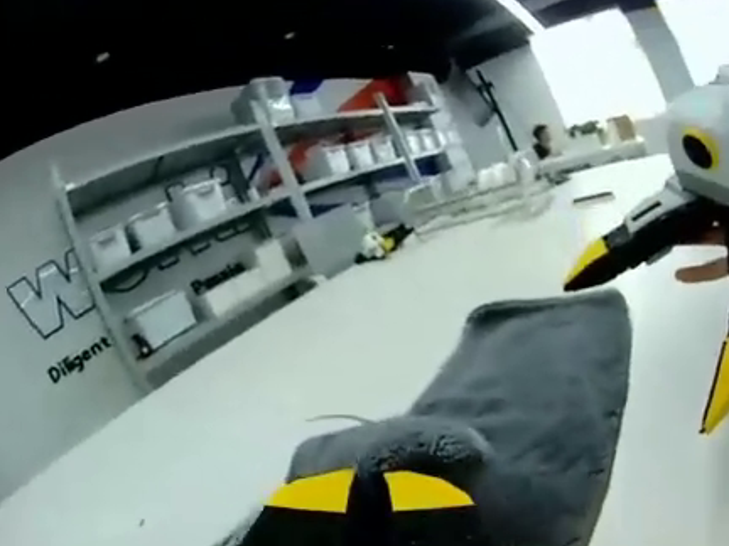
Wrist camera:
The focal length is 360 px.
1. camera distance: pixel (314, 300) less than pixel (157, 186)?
Yes.
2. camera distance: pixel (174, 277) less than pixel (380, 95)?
Yes.
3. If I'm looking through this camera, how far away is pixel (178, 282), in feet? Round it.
8 feet.
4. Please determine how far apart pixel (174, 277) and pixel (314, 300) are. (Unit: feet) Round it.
6 feet.
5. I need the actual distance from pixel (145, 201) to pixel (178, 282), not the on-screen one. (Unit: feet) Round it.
2 feet.
